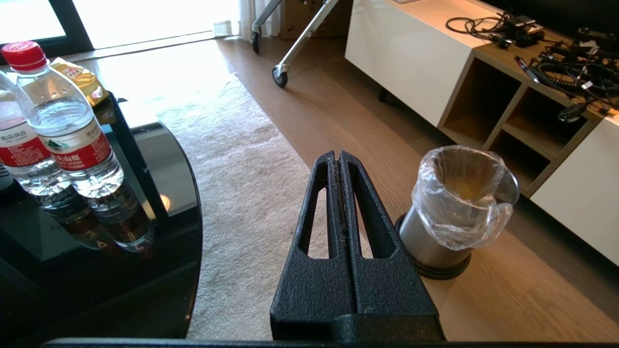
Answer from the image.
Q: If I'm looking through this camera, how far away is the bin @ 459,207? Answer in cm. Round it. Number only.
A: 66
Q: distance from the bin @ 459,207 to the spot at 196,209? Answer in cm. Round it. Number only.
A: 53
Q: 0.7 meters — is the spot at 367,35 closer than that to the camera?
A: no
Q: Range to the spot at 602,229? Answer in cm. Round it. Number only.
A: 81
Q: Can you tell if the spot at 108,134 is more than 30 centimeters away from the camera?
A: yes
